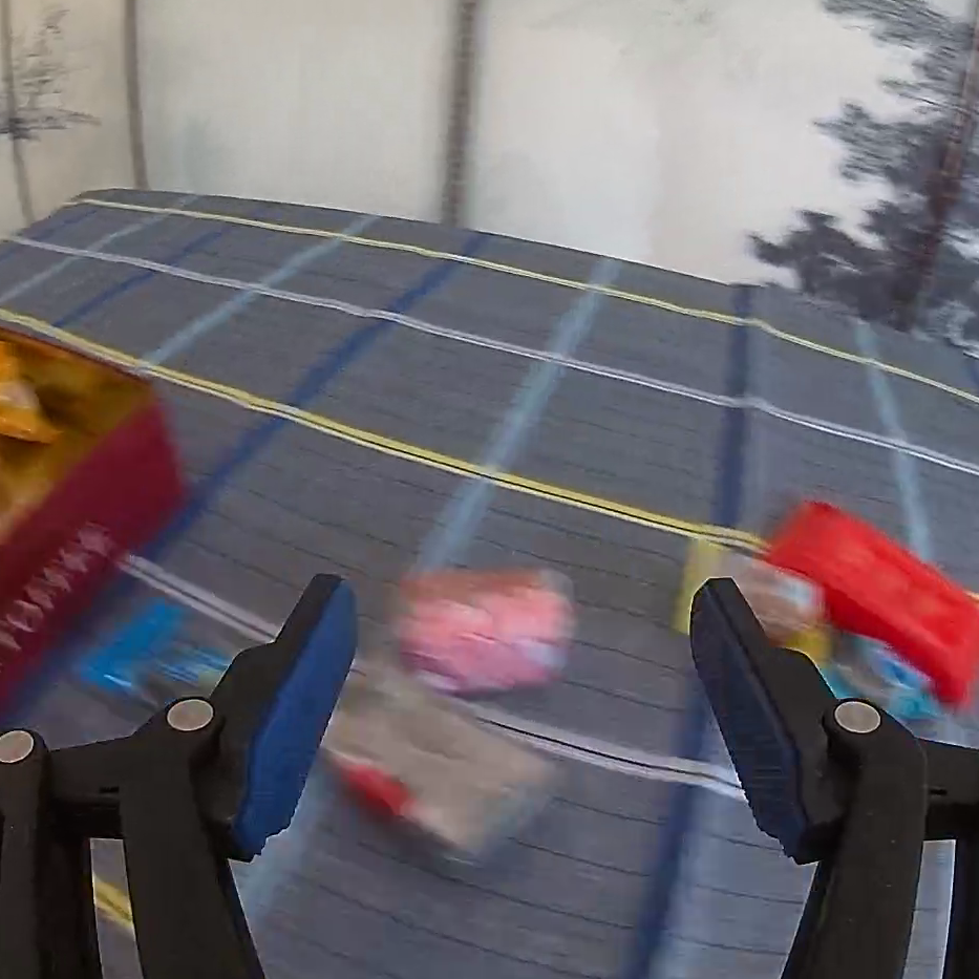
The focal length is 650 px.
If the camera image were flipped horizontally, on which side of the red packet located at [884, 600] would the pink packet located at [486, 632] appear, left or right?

Right

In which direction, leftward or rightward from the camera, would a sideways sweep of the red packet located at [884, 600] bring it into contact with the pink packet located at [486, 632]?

Leftward

